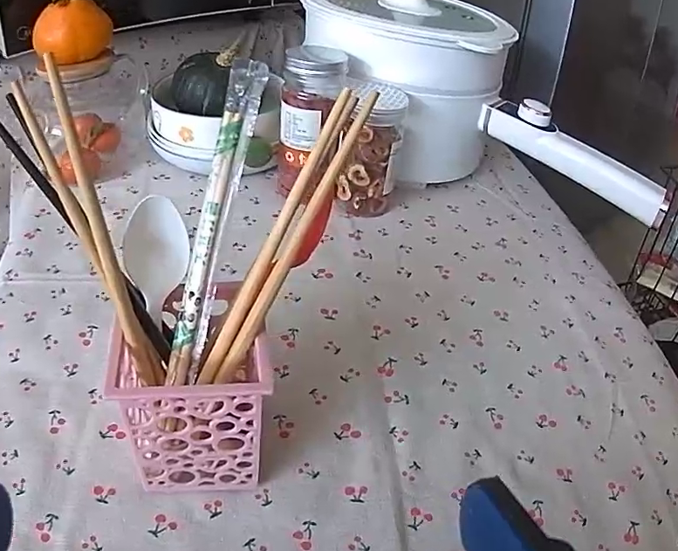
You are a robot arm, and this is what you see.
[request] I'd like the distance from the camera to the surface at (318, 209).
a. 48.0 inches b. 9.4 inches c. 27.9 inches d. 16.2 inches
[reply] b
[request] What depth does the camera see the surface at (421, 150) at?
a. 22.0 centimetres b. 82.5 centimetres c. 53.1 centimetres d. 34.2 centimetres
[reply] c
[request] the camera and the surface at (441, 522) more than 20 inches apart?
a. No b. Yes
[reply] a
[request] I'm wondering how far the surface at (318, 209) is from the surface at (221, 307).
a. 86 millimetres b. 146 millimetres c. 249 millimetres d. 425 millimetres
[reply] a
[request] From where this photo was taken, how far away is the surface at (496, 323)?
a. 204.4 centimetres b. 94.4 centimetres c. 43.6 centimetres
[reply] c
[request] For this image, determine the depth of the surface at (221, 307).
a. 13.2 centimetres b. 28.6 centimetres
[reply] b
